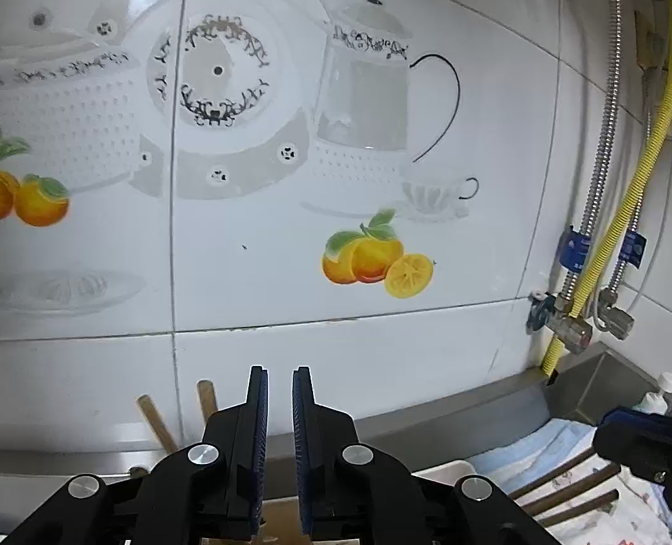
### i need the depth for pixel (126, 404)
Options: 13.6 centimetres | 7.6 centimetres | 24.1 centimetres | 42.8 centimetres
24.1 centimetres

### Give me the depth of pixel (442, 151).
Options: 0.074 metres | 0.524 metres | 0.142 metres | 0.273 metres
0.273 metres

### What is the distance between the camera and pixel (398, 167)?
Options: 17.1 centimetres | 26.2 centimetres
26.2 centimetres

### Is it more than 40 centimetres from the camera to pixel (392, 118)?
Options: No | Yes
No

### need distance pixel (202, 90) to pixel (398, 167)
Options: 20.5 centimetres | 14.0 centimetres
14.0 centimetres

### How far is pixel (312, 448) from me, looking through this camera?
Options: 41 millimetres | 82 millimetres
82 millimetres

